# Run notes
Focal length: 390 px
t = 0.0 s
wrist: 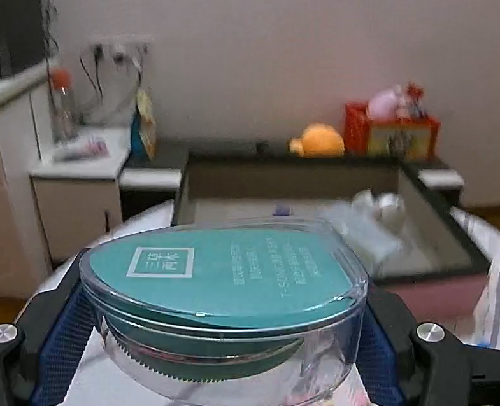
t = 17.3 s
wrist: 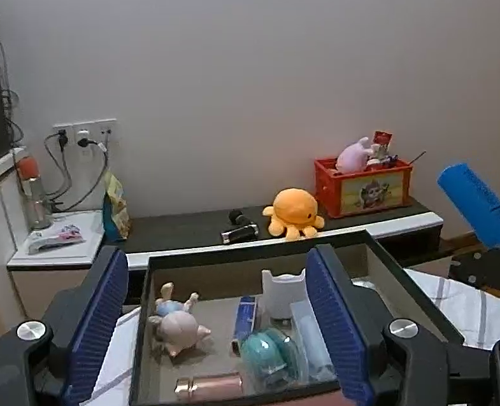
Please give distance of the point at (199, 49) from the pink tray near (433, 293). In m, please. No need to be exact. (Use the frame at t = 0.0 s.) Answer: 1.23
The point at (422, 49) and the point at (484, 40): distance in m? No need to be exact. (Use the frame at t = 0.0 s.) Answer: 0.33
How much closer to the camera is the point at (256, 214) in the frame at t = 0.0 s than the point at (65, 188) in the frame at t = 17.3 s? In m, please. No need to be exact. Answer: 0.90
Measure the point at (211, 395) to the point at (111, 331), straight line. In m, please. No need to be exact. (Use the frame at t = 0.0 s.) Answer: 0.03
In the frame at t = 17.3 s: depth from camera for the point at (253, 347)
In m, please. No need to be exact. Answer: 0.33
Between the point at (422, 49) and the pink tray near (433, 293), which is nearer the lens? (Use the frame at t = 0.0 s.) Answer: pink tray near (433, 293)
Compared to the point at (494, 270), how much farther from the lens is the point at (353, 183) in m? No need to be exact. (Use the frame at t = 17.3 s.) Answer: 1.20
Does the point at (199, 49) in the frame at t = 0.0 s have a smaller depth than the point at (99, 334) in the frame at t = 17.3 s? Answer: no
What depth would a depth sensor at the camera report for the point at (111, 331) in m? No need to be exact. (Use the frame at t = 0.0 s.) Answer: 0.09
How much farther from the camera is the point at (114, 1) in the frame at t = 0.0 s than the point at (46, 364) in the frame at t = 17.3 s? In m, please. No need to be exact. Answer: 1.12
